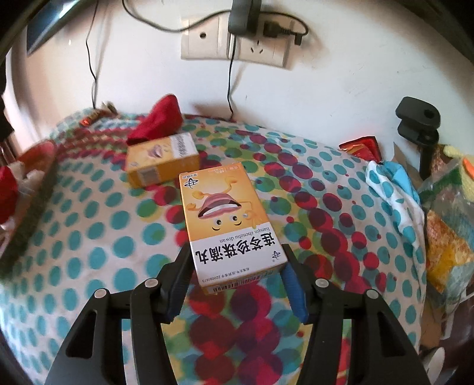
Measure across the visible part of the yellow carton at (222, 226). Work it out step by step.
Actual size ≈ 4.7 cm
Edges: (188, 235), (266, 216)
Size in the image = √((266 − 188)² + (235 − 216)²) = 80 px
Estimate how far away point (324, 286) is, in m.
0.070
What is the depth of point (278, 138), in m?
0.281
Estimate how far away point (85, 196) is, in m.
0.177
